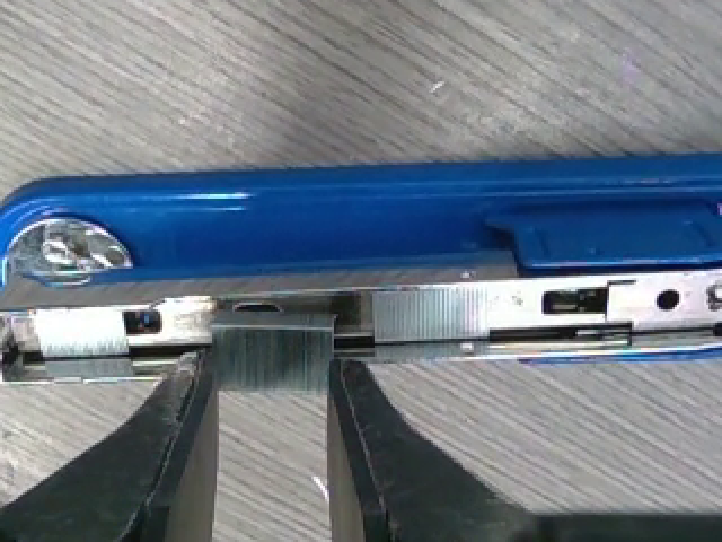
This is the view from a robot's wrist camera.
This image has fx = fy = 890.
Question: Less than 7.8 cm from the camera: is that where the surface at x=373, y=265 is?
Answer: No

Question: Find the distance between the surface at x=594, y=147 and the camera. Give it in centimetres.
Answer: 17.1 cm

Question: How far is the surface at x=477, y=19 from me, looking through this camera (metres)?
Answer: 0.161 m

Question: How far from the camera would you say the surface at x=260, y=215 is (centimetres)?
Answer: 17.1 cm

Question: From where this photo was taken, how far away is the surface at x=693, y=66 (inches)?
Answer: 6.5 in

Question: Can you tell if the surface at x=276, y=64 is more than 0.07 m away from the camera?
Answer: Yes

